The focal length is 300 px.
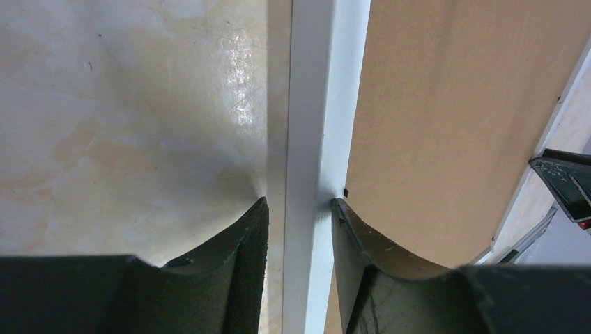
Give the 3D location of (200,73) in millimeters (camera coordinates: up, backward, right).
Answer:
(35, -111, -37)

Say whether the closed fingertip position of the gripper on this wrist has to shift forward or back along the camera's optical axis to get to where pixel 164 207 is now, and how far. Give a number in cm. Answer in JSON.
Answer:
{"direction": "back", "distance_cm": 2.4}

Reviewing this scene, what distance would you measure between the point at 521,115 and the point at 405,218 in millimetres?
166

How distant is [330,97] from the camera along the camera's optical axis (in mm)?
120

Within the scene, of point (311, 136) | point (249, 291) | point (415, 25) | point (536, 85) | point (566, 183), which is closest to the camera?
point (249, 291)

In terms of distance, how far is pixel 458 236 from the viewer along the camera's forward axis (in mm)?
324

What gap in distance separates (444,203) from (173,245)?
227 mm

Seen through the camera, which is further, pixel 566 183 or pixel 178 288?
pixel 566 183

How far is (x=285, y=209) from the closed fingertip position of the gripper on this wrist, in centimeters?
2.0

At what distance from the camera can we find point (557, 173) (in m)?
0.334

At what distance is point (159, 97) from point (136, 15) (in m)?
0.026

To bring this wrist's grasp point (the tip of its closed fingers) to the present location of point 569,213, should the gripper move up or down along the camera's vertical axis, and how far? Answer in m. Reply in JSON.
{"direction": "down", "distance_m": 0.033}

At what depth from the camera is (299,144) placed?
14.1cm

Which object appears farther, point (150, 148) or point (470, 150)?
point (470, 150)

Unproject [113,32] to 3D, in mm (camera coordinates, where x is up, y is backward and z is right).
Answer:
(41, -91, -57)

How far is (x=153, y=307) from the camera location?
1.48 inches

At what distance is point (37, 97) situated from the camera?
0.087m

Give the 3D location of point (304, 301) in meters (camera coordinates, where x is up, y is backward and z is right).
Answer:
(-0.080, -0.179, 0.002)

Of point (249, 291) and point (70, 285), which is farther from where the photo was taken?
point (249, 291)

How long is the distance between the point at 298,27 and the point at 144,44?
58 millimetres

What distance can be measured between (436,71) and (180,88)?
5.81 inches

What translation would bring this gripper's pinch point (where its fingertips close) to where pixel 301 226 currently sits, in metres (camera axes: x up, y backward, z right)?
(-0.012, -0.010, 0.000)

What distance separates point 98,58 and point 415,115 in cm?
16.4

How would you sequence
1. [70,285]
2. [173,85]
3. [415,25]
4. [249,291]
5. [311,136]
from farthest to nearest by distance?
[415,25] > [311,136] > [173,85] > [249,291] > [70,285]

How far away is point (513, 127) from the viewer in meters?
0.286

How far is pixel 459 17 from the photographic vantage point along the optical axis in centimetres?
17.1

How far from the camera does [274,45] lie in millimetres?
123
